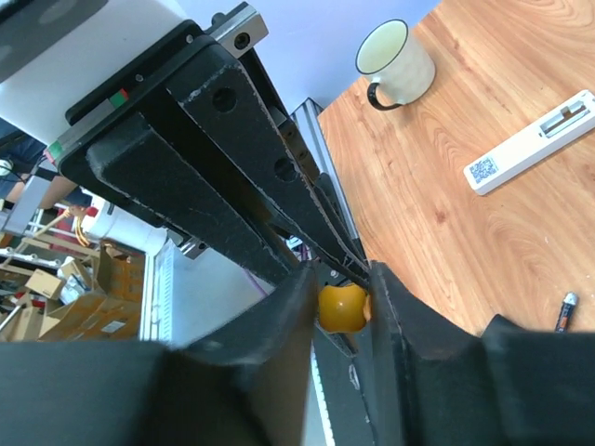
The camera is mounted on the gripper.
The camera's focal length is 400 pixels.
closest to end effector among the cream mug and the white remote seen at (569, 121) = the white remote
